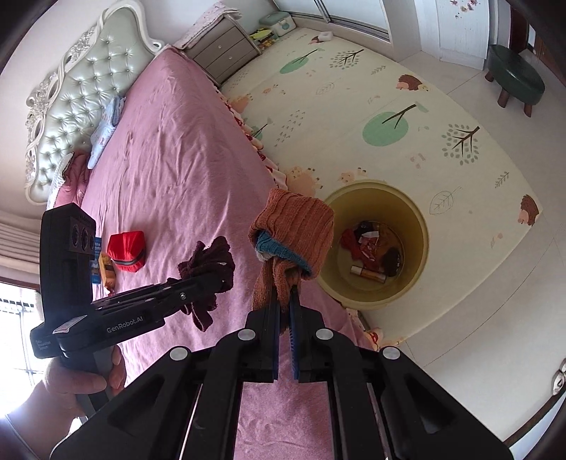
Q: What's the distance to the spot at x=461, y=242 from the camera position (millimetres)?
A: 543 millimetres.
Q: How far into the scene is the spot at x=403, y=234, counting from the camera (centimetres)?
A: 57.5 centimetres.
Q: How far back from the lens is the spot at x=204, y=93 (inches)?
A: 24.5 inches.
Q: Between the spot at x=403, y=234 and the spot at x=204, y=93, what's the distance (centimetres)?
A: 81.9 centimetres.
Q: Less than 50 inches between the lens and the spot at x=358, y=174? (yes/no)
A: Yes.
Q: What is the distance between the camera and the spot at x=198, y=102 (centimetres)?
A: 51.3 centimetres.
